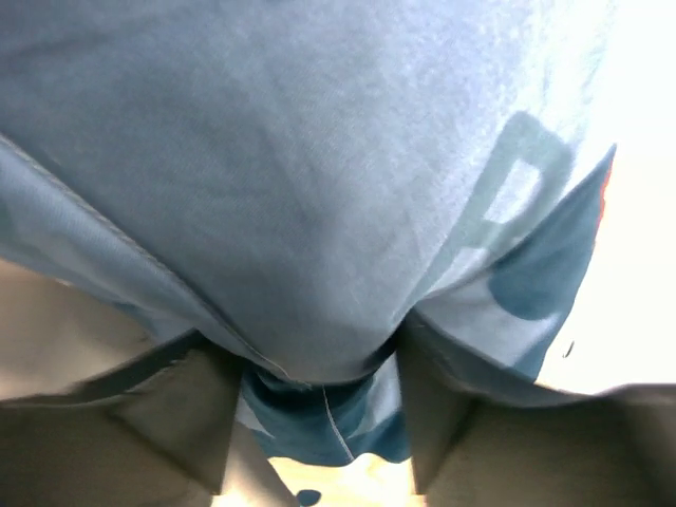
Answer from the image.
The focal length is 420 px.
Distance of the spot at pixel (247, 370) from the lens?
0.127 m from the camera.

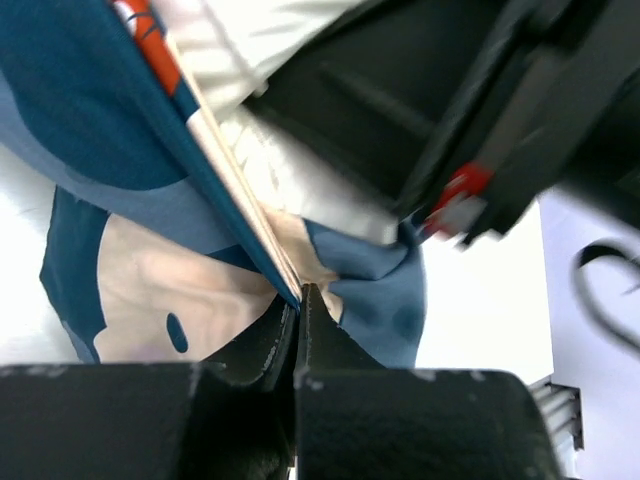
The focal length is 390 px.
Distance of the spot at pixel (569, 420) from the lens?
0.619 m from the camera.

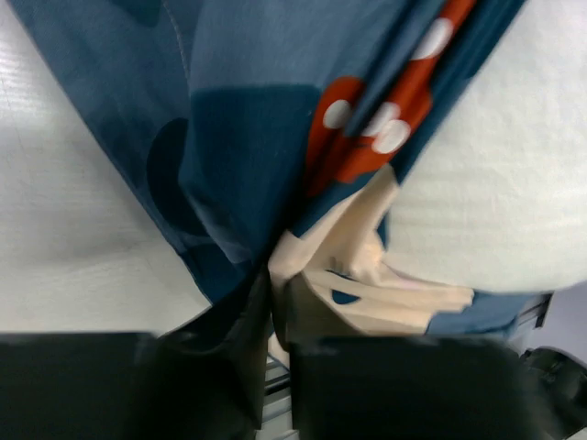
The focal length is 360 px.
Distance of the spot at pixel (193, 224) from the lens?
0.194 m from the camera.

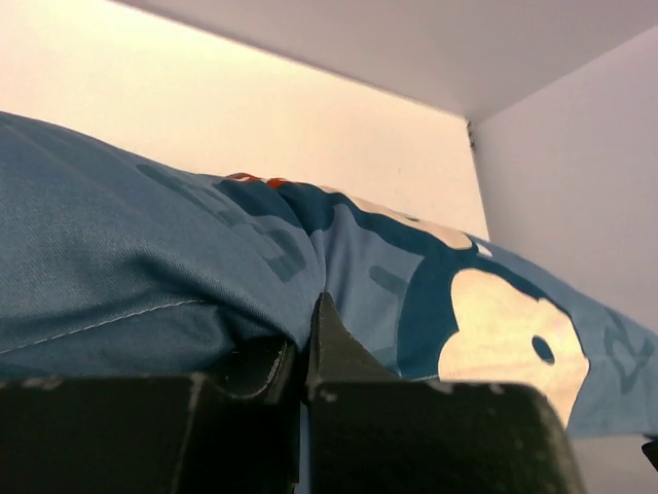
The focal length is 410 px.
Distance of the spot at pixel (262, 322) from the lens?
0.107 m from the camera.

